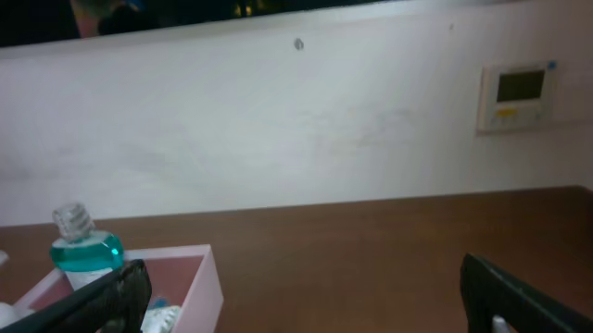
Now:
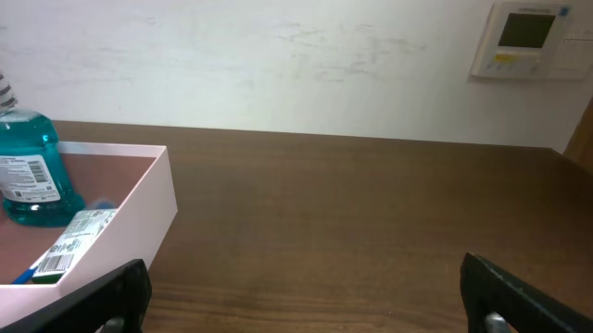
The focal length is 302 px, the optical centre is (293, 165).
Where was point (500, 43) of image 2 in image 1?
[499, 100]
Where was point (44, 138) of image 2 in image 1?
[113, 251]
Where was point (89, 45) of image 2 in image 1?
[136, 153]
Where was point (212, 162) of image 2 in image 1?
[249, 244]
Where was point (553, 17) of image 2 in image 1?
[543, 70]
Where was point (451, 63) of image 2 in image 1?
[456, 122]
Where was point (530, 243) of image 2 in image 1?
[572, 300]
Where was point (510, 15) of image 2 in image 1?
[501, 75]
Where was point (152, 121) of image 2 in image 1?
[191, 209]
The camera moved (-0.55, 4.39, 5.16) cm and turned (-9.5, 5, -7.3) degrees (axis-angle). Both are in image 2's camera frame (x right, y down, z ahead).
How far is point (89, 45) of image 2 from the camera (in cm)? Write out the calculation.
In image 1: (136, 153)
Lens distortion: small
Without the rotation = (136, 153) rotated by (9.5, -5, 7.3) degrees = (102, 77)
Disparity in y = 77 − 45 = 32 px
Pixels from centre = 77 − 165 = -88 px
Depth = (focal length × move down − pixels from centre × move ahead) / disparity = (302 × 4.39 − (-88) × 5.16) / 32 = (1325.78 − (-454.08)) / 32 = 1779.86 / 32 = 55.6 cm
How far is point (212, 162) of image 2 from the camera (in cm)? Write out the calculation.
In image 1: (249, 244)
Lens distortion: small
Without the rotation = (249, 244) rotated by (9.5, -5, 7.3) degrees = (217, 186)
Disparity in y = 186 − 162 = 24 px
Pixels from centre = 186 − 165 = 21 px
Depth = (focal length × move down − pixels from centre × move ahead) / disparity = (302 × 4.39 − 21 × 5.16) / 24 = (1325.78 − 108.36) / 24 = 1217.42 / 24 = 50.7 cm
